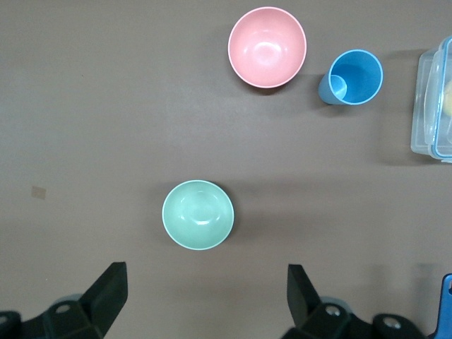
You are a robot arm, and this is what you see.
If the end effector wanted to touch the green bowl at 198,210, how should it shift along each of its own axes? Left by 1.8 inches, down by 2.6 inches, forward by 15.4 inches
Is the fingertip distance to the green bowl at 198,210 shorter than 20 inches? Yes
